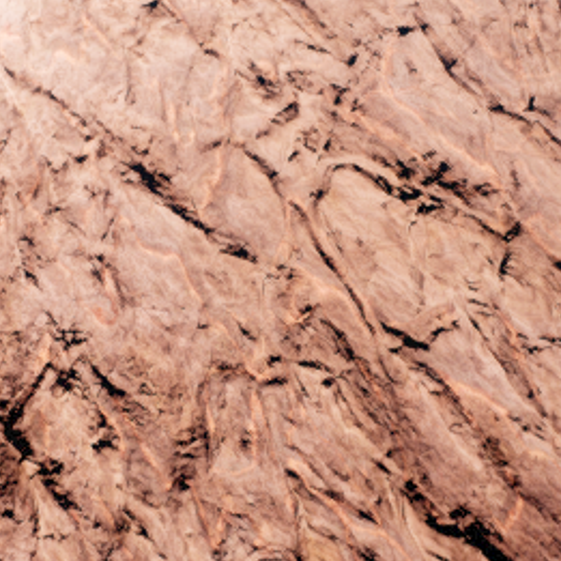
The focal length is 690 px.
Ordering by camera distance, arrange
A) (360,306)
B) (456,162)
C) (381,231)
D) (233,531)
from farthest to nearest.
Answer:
(456,162), (381,231), (360,306), (233,531)

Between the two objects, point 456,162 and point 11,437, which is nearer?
point 11,437

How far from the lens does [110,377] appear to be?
9.99 feet

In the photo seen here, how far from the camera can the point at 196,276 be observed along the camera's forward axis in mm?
3369

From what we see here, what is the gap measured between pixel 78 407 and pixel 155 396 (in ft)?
1.18

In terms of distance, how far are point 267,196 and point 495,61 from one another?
1.68 metres

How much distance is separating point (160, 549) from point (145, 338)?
38.4 inches

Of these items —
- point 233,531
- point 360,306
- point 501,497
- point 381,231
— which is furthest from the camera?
point 381,231

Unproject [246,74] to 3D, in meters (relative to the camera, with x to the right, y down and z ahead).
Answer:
(-0.22, -1.17, 4.11)

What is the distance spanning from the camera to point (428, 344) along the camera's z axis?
10.6ft

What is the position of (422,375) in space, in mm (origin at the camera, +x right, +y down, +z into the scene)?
(623, 437, 3149)

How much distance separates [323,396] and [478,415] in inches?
26.2

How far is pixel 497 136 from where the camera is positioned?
403 centimetres

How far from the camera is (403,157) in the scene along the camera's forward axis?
12.6 feet

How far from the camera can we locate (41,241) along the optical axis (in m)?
3.48

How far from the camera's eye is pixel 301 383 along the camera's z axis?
307 cm

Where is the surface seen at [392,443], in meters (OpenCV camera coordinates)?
(0.47, 0.71, 2.95)

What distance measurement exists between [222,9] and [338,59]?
2.66 feet

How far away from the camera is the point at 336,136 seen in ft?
12.7

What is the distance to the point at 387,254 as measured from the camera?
350 centimetres

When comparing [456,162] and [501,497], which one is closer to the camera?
[501,497]

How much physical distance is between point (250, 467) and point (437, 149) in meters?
2.06

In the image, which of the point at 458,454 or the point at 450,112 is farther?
the point at 450,112
